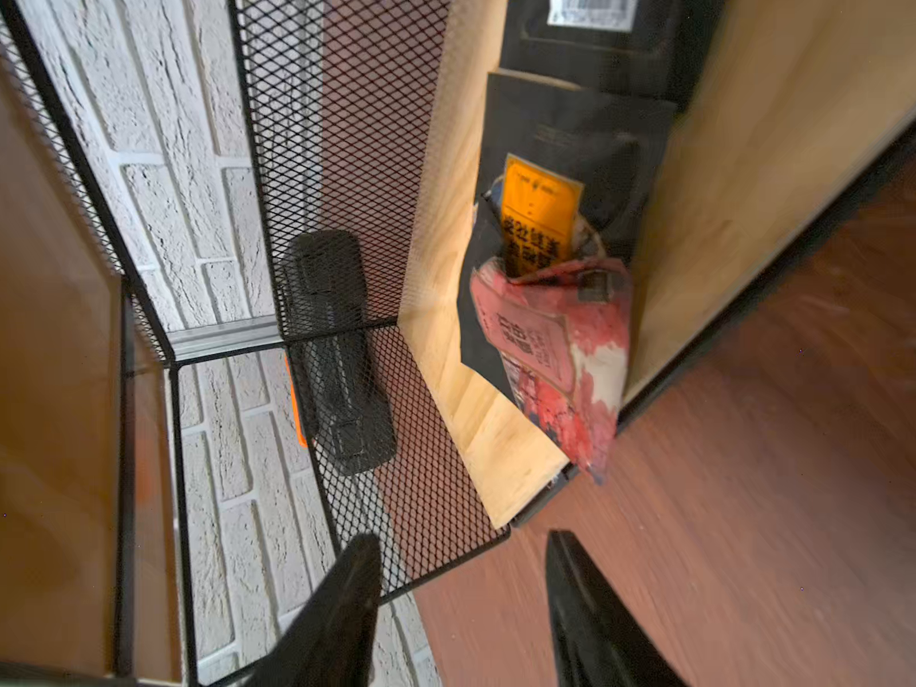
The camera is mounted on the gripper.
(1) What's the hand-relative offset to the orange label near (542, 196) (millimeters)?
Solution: Right 23 millimetres, up 70 millimetres, forward 71 millimetres
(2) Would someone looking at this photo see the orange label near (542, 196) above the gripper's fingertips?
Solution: Yes
